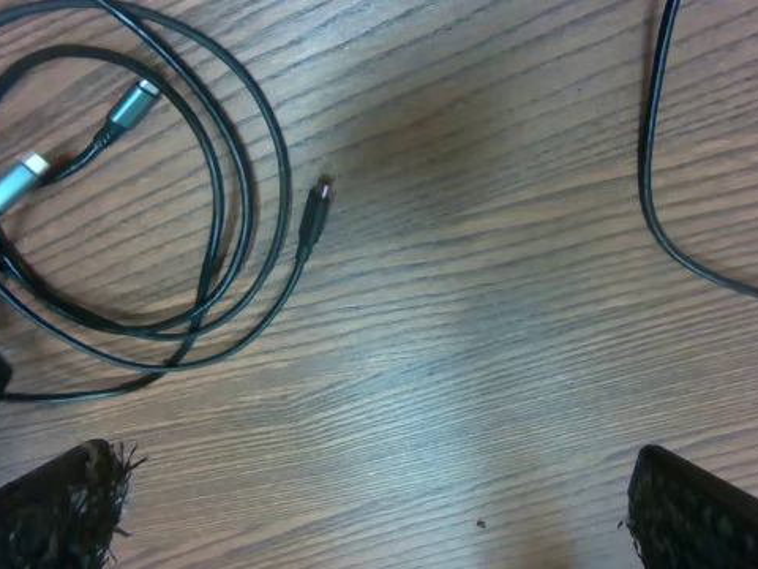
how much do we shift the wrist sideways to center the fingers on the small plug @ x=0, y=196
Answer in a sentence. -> The arm's lateral step to align the jaws with the small plug @ x=0, y=196 is 182 millimeters to the left.
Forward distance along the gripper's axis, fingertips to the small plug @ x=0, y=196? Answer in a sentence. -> Depth-wise, along the approach, the small plug @ x=0, y=196 lies in front of the fingers by 161 millimeters.
